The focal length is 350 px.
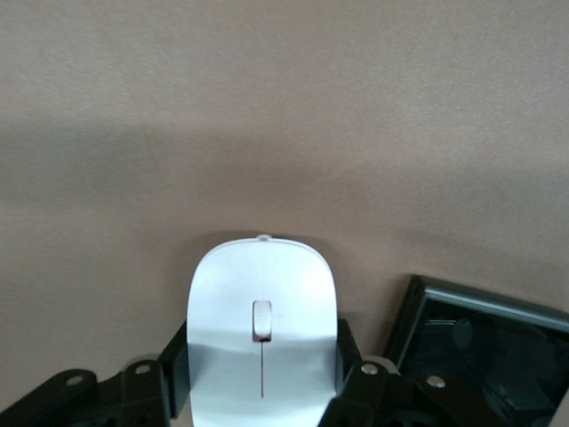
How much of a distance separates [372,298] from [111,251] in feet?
0.37

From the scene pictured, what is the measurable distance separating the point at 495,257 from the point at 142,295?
151 mm

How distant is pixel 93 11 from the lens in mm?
129

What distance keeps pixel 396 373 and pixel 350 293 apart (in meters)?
0.04

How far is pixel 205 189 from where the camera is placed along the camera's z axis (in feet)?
0.47

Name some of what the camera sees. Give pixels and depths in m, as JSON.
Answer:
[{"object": "mouse", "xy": [262, 314], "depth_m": 0.130}]

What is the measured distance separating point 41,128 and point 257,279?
0.10 metres

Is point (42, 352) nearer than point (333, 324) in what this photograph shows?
No

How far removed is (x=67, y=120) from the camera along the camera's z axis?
0.453ft

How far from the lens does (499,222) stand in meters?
0.14

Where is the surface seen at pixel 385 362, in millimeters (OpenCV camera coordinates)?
(36, 52, 122)

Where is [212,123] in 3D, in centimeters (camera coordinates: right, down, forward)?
(-2.8, -3.5, 13.6)

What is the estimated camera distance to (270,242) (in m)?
0.13

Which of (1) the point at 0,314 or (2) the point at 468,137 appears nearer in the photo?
(2) the point at 468,137

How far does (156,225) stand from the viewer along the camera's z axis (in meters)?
0.15

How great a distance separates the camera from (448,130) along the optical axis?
0.439 feet

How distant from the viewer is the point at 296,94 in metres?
0.13
